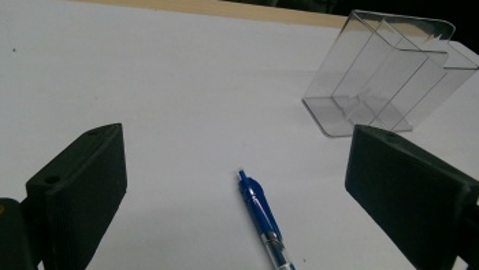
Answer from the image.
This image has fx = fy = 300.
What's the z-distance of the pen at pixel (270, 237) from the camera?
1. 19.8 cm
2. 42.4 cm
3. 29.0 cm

1

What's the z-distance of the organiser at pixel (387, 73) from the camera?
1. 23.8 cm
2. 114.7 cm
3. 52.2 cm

1

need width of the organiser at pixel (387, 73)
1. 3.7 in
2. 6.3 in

2

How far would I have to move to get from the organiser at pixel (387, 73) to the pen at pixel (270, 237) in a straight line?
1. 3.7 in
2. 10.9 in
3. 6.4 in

3

